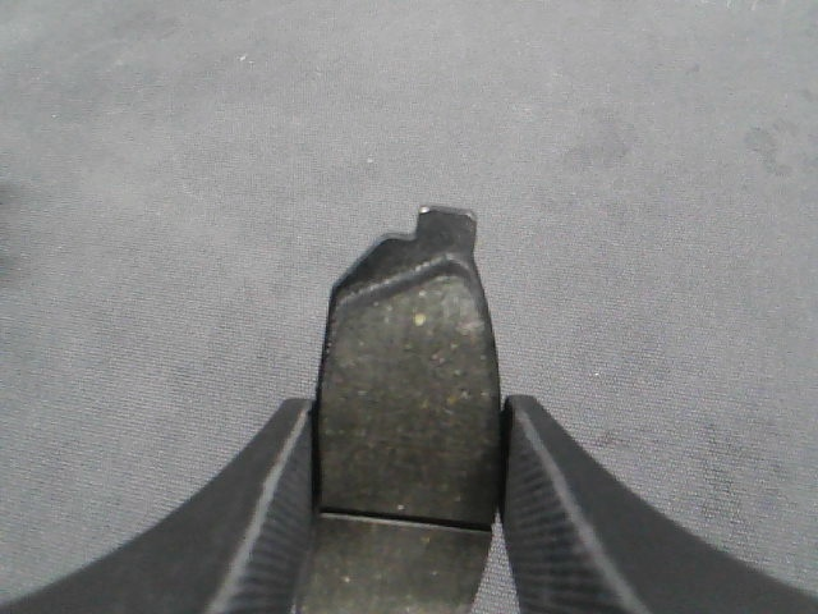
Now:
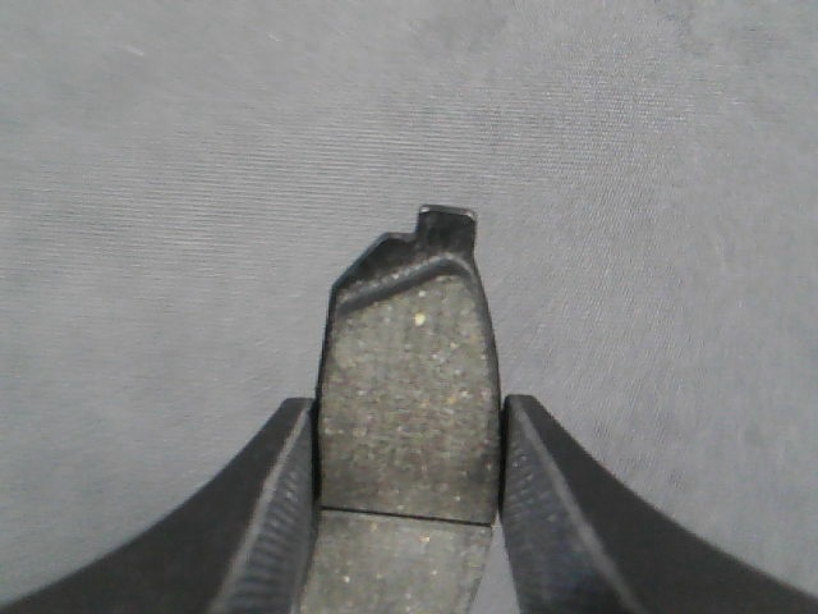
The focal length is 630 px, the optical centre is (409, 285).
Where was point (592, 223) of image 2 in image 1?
[700, 278]
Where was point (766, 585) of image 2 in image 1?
on the gripper
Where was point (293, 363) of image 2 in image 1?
hidden
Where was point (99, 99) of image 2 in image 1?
[344, 188]
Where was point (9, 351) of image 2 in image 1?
[265, 336]
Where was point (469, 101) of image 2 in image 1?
[602, 196]
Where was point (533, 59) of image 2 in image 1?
[650, 172]
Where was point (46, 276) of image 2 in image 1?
[296, 291]
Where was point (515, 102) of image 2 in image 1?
[637, 198]
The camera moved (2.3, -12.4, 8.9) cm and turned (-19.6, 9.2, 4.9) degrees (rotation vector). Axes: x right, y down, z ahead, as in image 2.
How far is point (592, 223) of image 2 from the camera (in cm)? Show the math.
In image 1: (700, 278)
Lens distortion: small
Corrected for the turn = (700, 278) rotated by (19.6, -9.2, -4.9) degrees = (589, 38)
Parallax in y = 38 - 223 = -185 px
Pixels from centre = 38 - 285 = -247 px
Depth = (focal length * move down - pixels from centre * move ahead) / parallax = (630 * (-12.4) - (-247) * 8.9) / (-185) = (-7812 - (-2198.3)) / (-185) = -5613.7 / (-185) = 30.3 cm
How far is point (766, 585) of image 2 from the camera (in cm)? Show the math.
In image 1: it moves with the camera, so can't triangulate
Estimated depth ≈ 6.3 cm
